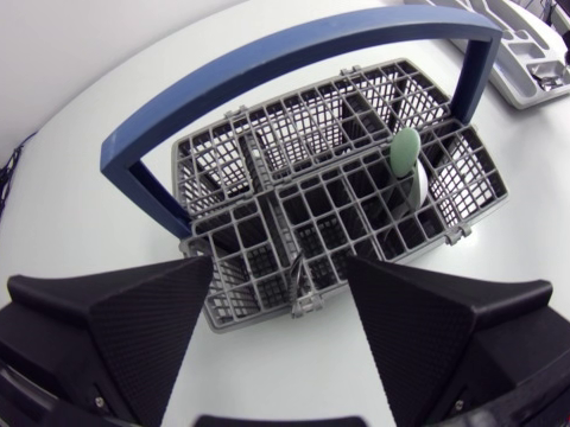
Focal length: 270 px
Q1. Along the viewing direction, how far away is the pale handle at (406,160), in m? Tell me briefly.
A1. The depth of the pale handle at (406,160) is 0.139 m.

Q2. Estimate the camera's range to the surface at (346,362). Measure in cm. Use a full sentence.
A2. From the viewpoint of this photo, the surface at (346,362) is 22.9 cm away.

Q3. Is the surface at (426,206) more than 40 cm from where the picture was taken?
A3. No.

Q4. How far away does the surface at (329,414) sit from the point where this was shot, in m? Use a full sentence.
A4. The estimated depth of the surface at (329,414) from the camera is 0.212 m.

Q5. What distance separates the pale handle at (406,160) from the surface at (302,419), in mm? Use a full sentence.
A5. The vector from the pale handle at (406,160) to the surface at (302,419) has a length of 253 mm.

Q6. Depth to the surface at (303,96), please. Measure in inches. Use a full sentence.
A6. From where the picture was taken, the surface at (303,96) is about 7.5 in away.

